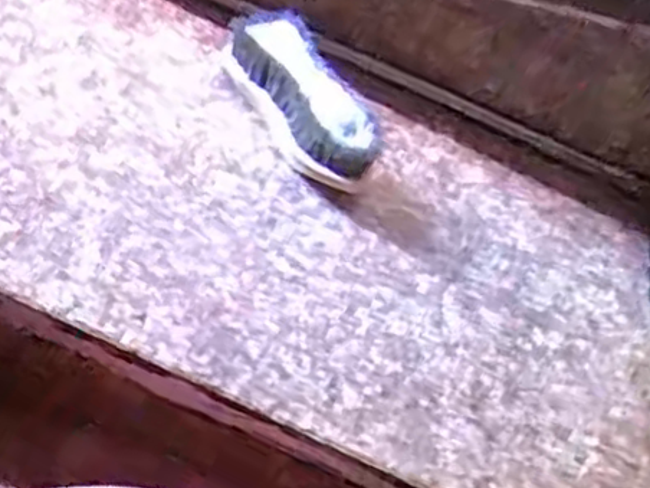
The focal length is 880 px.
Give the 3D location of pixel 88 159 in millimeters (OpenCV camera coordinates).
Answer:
(-152, -54, 545)

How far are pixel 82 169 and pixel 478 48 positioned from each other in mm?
293

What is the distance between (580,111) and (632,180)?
6.5 cm

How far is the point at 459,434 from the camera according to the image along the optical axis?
0.53 m

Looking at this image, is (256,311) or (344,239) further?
(344,239)

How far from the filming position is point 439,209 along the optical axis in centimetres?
62.2

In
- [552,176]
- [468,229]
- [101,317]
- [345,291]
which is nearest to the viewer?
[101,317]

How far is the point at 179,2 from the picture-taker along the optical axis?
66.0 centimetres

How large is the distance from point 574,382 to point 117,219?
303mm

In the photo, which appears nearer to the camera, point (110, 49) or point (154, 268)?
point (154, 268)

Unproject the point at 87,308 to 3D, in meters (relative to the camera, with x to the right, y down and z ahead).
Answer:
(-0.137, 0.037, 0.487)

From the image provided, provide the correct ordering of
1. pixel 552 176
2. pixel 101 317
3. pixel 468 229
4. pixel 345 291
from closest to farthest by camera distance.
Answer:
pixel 101 317
pixel 345 291
pixel 468 229
pixel 552 176

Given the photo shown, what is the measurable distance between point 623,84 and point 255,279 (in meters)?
0.29

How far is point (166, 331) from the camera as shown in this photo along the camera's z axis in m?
0.49

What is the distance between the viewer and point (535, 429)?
1.794ft

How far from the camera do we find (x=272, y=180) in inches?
23.06

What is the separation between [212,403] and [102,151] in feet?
0.59

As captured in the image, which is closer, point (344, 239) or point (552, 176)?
point (344, 239)

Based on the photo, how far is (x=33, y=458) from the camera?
0.57 metres

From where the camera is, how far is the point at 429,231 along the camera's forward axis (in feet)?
1.99

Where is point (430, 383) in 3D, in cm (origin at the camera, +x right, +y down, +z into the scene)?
(6.0, 8.4, 54.0)

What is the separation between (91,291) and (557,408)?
0.29m

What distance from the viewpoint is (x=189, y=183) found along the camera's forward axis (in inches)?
22.03
